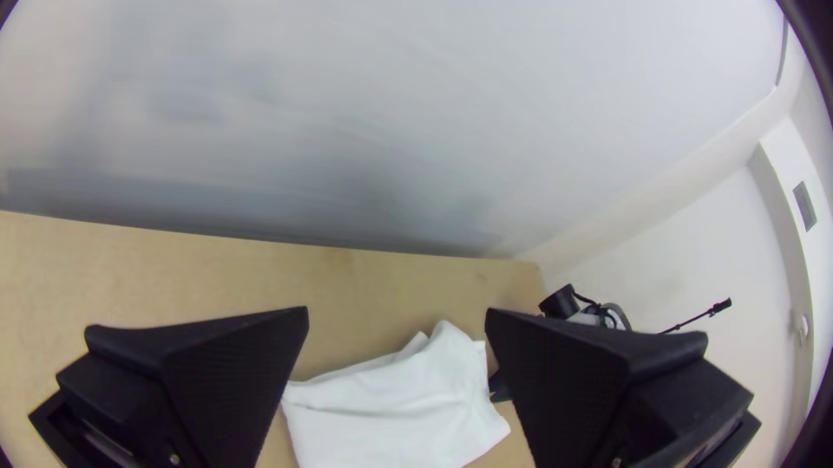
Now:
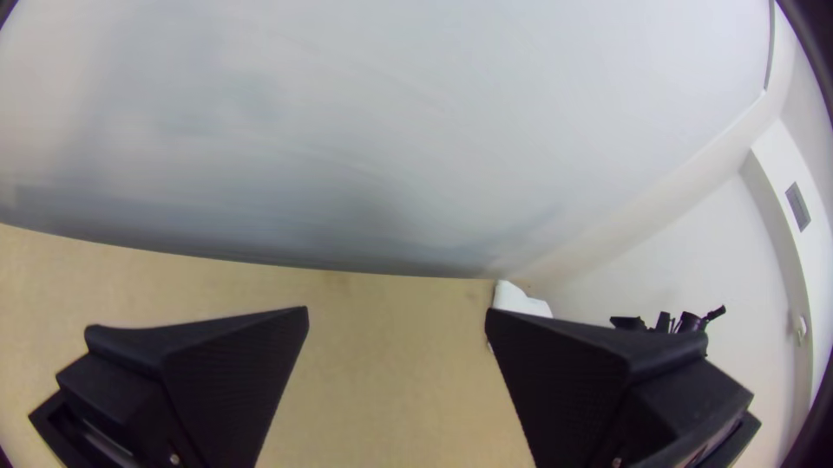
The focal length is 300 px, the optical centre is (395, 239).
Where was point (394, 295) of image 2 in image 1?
[400, 275]
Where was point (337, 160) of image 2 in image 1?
[341, 130]
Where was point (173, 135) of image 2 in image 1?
[166, 105]
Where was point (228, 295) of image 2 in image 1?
[222, 274]
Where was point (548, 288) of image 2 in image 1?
[554, 271]
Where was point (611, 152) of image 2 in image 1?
[624, 135]
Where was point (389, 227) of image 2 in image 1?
[394, 203]
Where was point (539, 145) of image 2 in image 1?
[553, 121]
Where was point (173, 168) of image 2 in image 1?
[165, 141]
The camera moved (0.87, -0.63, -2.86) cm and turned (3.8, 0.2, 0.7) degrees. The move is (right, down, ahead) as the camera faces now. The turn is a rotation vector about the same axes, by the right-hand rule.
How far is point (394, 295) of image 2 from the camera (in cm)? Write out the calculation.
Same point in image 1: (400, 275)
Lens distortion: small
Without the rotation = (400, 275) rotated by (-3.8, -0.2, -0.7) degrees = (400, 295)
Parallax in x = 400 - 394 = 6 px, too small to triangulate
Estimated depth: about 48.7 cm
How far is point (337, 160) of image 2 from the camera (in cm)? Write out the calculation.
Same point in image 1: (341, 130)
Lens distortion: small
Without the rotation = (341, 130) rotated by (-3.8, -0.2, -0.7) degrees = (340, 153)
Parallax in y = 153 - 160 = -7 px, too small to triangulate
Estimated depth: about 40.8 cm
